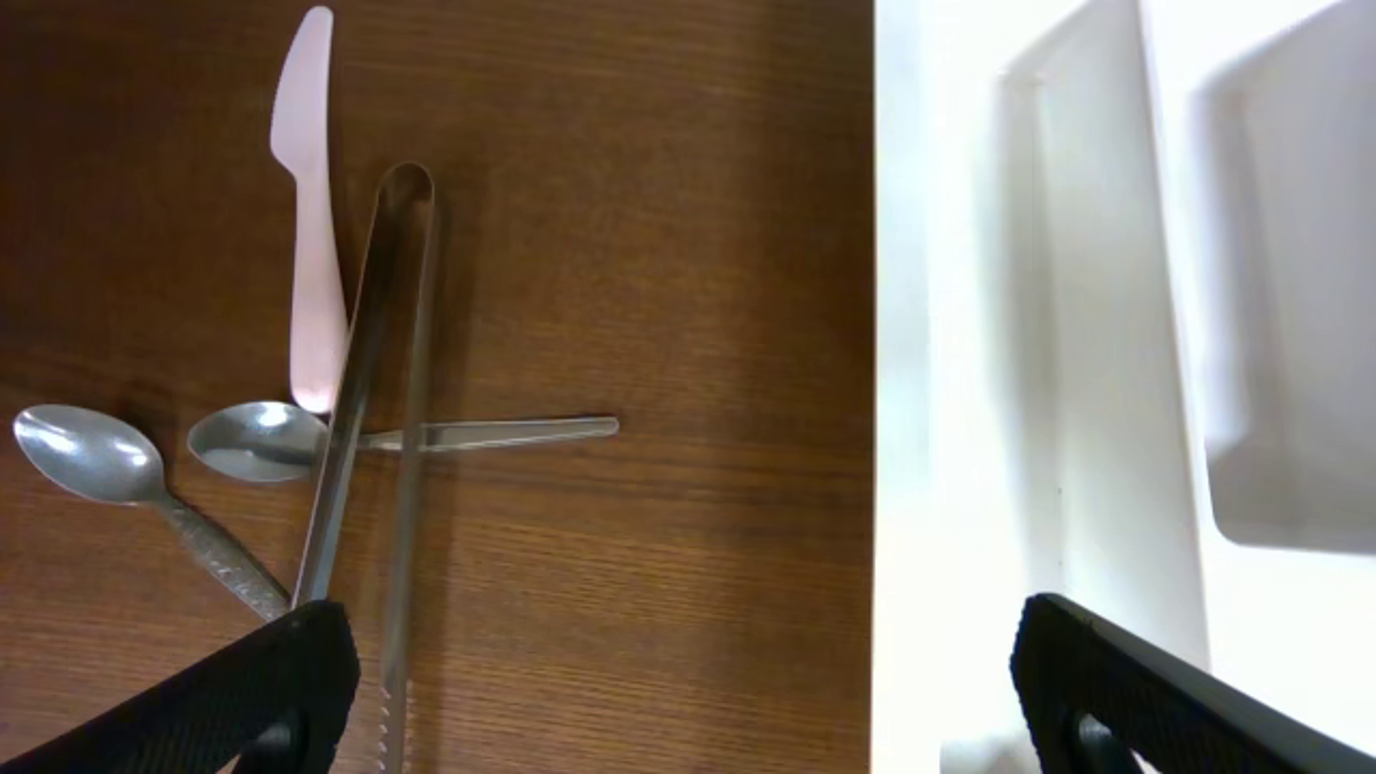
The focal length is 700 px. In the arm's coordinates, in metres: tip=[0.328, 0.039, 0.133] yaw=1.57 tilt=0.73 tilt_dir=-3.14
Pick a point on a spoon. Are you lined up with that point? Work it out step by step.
Spoon: at (93, 454)
Where the gripper would land, going straight down: (688, 605)
Gap right in the picture ≈ -0.194 m
Gap up in the picture ≈ 0.046 m
Picture right, in the arm's axes = (cos(yaw), sin(yaw)) = (cos(1.57), sin(1.57)) = (0.001, 1.000)
Picture up, in the arm's axes = (-sin(yaw), cos(yaw)) = (-1.000, 0.001)
Move = gap right · picture right + gap up · picture up = -0.194 · (0.001, 1.000) + 0.046 · (-1.000, 0.001) = (-0.046, -0.194) m
New position = tip + move = (0.328, 0.039) + (-0.046, -0.194) = (0.282, -0.155) m
Distance to move = √((-0.046)² + (-0.194)²) = 0.199 m
Lined up (within 0.02 m)? 0.199 ≥ 0.02, so no
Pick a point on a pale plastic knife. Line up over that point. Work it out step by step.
Pale plastic knife: at (304, 87)
Where the gripper would land, going straight down: (688, 605)
Gap right in the picture ≈ -0.157 m
Gap up in the picture ≈ 0.199 m
Picture right, in the arm's axes = (cos(yaw), sin(yaw)) = (cos(1.57), sin(1.57)) = (0.001, 1.000)
Picture up, in the arm's axes = (-sin(yaw), cos(yaw)) = (-1.000, 0.001)
Move = gap right · picture right + gap up · picture up = -0.157 · (0.001, 1.000) + 0.199 · (-1.000, 0.001) = (-0.199, -0.157) m
New position = tip + move = (0.328, 0.039) + (-0.199, -0.157) = (0.129, -0.118) m
Distance to move = √((-0.199)² + (-0.157)²) = 0.253 m
Already lined up (within 0.02 m)? 0.253 ≥ 0.02, so no
